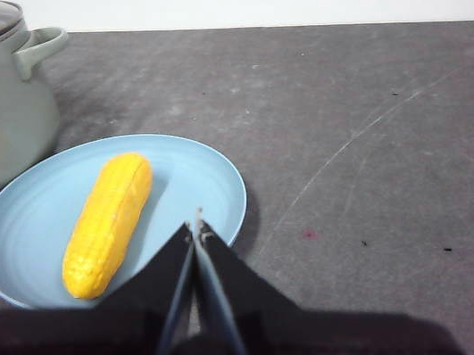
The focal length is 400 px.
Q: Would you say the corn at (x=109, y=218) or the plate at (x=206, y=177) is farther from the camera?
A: the plate
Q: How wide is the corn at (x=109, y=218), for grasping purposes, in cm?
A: 4 cm
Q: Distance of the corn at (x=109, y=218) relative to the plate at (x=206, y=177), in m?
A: 0.11 m
